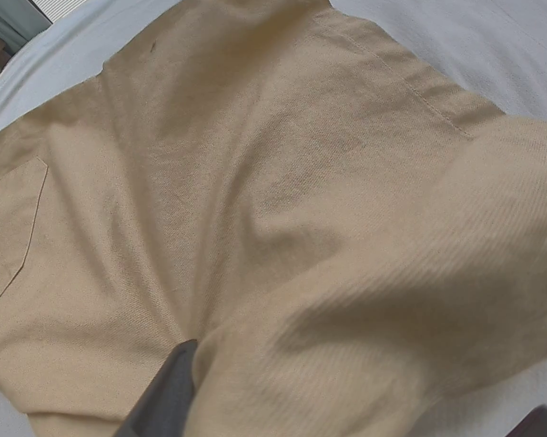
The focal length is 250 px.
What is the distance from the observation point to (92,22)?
0.32 meters

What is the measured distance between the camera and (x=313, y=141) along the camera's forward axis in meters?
0.10

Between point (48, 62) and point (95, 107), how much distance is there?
41.1 centimetres

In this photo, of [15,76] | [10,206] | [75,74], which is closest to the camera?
[10,206]

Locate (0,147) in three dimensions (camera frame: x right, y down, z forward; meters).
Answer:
(-0.249, -0.071, 0.134)

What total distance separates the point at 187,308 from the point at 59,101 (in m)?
0.20

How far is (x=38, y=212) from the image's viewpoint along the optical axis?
11.7 centimetres

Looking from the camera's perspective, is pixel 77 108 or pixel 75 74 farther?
pixel 75 74

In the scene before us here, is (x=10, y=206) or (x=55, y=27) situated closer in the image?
(x=10, y=206)

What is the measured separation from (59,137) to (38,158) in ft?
0.09

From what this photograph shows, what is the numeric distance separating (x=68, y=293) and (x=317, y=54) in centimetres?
18.2

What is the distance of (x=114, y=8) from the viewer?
0.33 m

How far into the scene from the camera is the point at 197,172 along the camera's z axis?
11.0 centimetres

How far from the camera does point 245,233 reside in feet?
0.31

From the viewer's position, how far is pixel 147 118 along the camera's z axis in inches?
4.55

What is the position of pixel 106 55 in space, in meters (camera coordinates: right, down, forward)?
(-0.189, -0.204, 0.218)

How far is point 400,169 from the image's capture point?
0.318 feet

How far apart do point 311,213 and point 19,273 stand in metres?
0.17

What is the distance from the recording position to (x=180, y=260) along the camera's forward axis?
9.9cm

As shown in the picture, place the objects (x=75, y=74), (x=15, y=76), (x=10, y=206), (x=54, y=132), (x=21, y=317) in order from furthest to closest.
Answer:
(x=15, y=76), (x=75, y=74), (x=54, y=132), (x=10, y=206), (x=21, y=317)

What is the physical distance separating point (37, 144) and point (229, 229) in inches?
7.68

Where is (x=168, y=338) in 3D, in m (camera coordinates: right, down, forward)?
(-0.040, 0.049, 0.087)

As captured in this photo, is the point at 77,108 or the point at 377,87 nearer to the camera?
the point at 377,87
